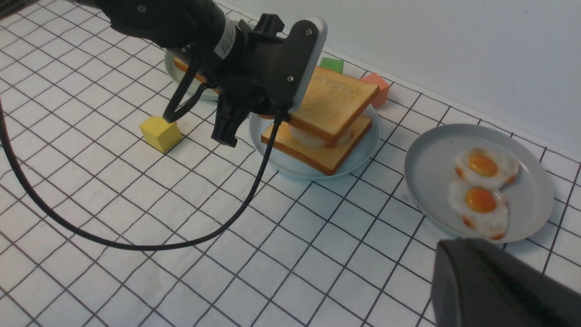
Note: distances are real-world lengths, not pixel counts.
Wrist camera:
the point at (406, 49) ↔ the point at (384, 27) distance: 5 cm
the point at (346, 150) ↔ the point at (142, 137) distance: 29 cm
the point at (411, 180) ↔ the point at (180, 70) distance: 40 cm
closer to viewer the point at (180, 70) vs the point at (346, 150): the point at (346, 150)
